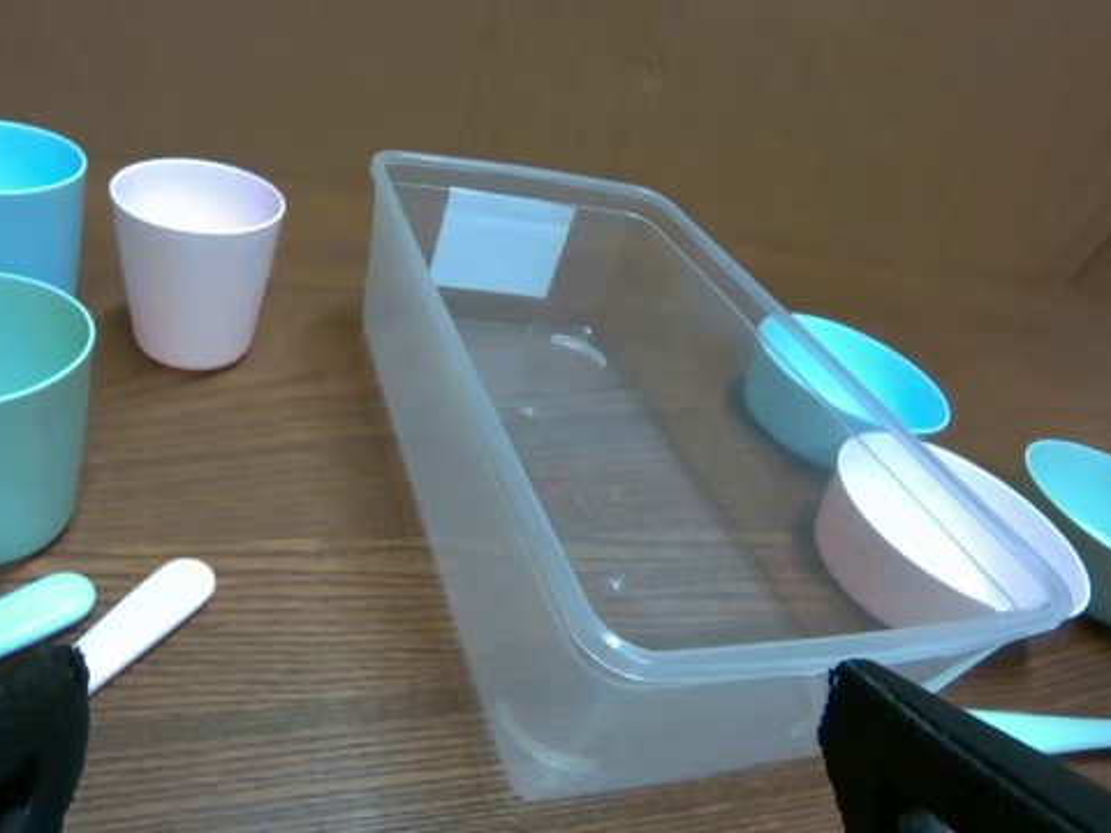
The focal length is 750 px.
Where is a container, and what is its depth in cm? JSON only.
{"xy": [656, 616], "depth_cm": 32.7}
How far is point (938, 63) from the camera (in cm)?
66.7
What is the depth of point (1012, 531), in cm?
26.2
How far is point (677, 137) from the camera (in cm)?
65.6
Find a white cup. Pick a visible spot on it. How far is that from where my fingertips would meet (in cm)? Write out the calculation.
Where the fingertips would meet: at (453, 685), depth ≈ 9.5 cm
White cup: at (197, 209), depth ≈ 37.3 cm
Ahead = object depth - fingertip depth = 37.3 - 9.5 = 27.8 cm
Right of the fingertips ≈ -13.0 cm
Down from the fingertips ≈ -13.8 cm
Distance = √(ahead² + right² + down²) = √(27.8² + (-13.0)² + (-13.8)²) = 33.6 cm
